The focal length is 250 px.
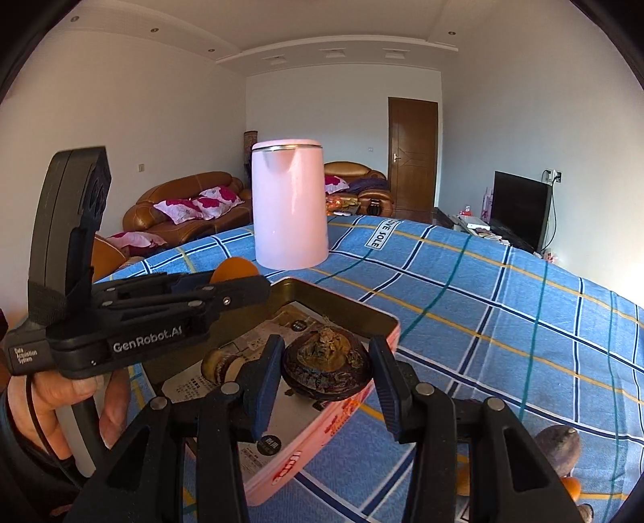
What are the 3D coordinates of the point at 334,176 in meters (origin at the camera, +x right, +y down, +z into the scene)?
(0.145, -1.522, 3.509)

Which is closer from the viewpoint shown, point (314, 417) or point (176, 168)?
point (314, 417)

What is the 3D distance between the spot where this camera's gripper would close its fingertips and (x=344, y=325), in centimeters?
14.6

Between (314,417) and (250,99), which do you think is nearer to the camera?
(314,417)

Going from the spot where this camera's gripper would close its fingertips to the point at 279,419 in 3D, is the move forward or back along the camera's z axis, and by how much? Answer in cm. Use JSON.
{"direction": "forward", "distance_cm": 4.3}

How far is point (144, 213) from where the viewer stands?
185.8 cm

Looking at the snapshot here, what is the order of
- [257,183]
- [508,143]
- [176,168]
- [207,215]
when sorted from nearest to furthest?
[257,183]
[508,143]
[207,215]
[176,168]

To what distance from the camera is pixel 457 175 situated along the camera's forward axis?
9.665 feet

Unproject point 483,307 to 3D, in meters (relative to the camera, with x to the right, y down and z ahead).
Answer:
(0.222, 0.042, 0.294)

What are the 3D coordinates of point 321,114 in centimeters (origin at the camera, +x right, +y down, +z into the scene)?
(-5.5, -279.4, 357.6)

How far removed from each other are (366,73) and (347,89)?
470 mm

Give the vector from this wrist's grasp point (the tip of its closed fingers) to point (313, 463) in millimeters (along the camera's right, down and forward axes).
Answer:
(-9, 96, 11)

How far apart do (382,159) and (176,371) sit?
433.5 cm

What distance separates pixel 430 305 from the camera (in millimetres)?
309

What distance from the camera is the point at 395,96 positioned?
3.255 metres

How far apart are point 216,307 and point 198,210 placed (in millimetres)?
2527

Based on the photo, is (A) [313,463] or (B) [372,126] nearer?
(A) [313,463]

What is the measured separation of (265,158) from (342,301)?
248 mm

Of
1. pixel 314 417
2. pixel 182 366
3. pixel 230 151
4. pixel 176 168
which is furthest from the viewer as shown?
pixel 230 151

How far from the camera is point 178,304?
97 millimetres

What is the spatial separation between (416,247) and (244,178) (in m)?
4.286

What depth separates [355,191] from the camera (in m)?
3.300

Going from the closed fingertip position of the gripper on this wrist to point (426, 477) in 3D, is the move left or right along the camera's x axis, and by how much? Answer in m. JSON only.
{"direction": "right", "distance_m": 0.023}

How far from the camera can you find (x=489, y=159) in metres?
1.943

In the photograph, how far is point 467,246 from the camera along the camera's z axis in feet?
1.210

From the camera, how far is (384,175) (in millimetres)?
3943

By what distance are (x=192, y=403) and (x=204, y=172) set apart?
380.7 cm
